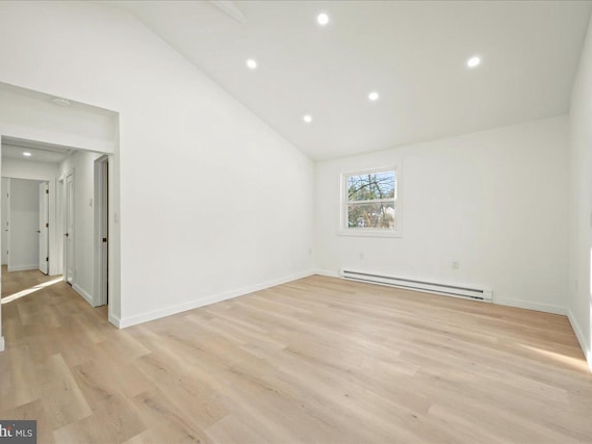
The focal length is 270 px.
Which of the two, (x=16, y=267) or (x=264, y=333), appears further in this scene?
(x=16, y=267)

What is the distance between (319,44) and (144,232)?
9.83 ft

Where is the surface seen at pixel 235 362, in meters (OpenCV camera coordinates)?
(-0.51, 1.19, 2.32)

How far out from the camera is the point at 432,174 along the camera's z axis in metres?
4.43

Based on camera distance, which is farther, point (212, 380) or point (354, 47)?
point (354, 47)

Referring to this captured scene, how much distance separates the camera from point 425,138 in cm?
441

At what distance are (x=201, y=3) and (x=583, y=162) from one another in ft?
13.6

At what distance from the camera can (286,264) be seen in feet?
17.3

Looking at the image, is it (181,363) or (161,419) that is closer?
(161,419)

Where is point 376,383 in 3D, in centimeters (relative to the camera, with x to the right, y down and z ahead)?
(59, 118, 200)

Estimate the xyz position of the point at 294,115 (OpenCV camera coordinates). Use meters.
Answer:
(-0.01, -1.74, 4.49)

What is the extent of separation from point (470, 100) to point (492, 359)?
2989mm

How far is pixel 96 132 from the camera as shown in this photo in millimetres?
3063

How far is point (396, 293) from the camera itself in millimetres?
4372

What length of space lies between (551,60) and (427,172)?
6.44ft

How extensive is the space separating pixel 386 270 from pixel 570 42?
363 centimetres

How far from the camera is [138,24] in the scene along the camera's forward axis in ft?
10.6

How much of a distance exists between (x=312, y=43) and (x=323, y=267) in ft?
13.5

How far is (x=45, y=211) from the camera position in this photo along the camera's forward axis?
6.39 metres

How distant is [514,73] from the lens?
296cm

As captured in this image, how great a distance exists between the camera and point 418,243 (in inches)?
180

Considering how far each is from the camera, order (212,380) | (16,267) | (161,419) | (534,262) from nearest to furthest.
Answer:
(161,419) < (212,380) < (534,262) < (16,267)

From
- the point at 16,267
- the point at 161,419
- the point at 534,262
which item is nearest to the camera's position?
the point at 161,419
